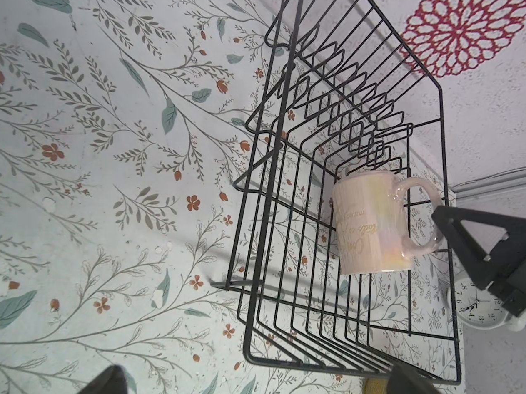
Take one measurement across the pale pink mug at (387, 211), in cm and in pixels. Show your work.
Actual size ≈ 11.4 cm
Endpoints: (384, 170), (392, 270)
Size in pixels = √((392 - 384)² + (270 - 170)²) = 100 px
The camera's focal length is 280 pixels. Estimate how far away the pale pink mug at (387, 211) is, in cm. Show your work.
Depth = focal length × actual size / size in pixels = 280 × 11.4 / 100 = 31.9 cm
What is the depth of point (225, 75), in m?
0.36
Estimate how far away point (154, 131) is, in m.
0.29
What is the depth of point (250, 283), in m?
0.33
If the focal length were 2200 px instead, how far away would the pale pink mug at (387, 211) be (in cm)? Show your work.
Depth = focal length × actual size / size in pixels = 2200 × 11.4 / 100 = 250.8 cm
